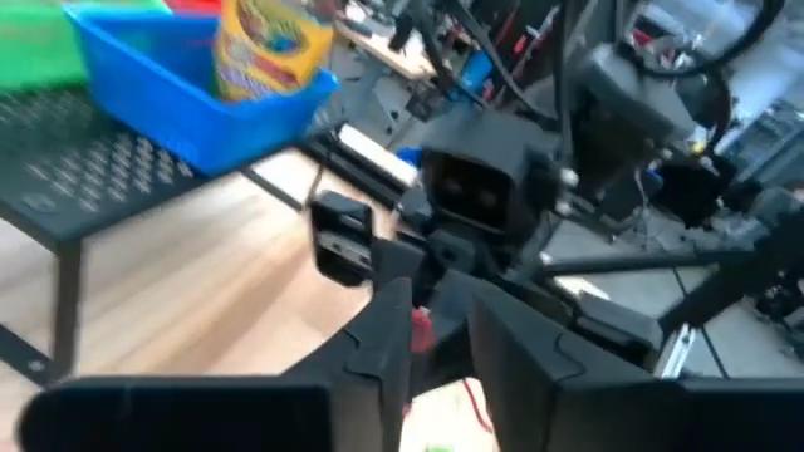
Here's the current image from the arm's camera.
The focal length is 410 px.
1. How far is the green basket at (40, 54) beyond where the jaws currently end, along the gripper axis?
0.160 m
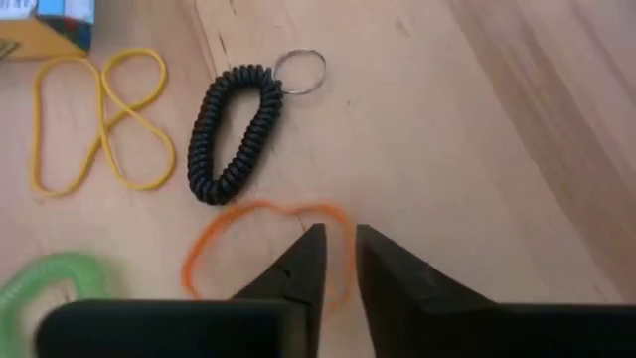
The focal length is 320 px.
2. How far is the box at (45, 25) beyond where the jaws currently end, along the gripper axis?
0.046 m
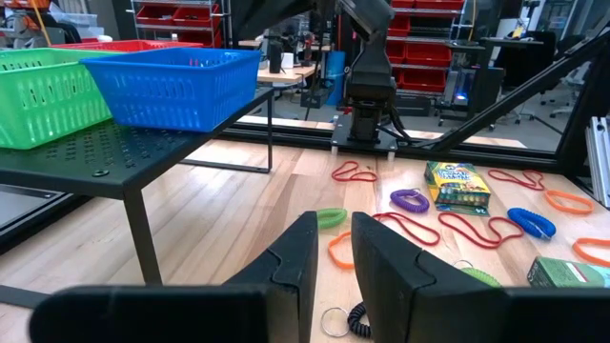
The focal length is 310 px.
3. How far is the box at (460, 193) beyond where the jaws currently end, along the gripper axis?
0.299 m
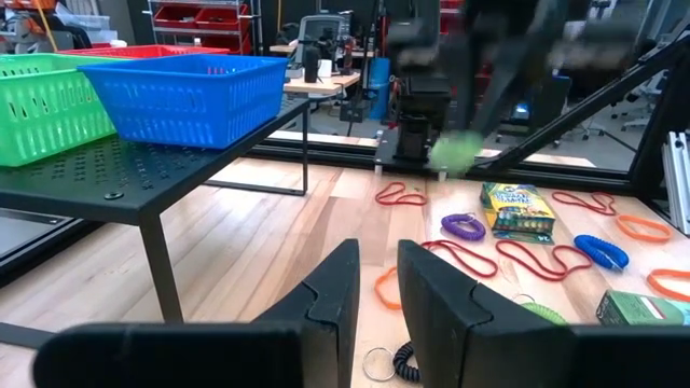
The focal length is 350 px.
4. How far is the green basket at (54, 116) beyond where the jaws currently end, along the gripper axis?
0.143 m
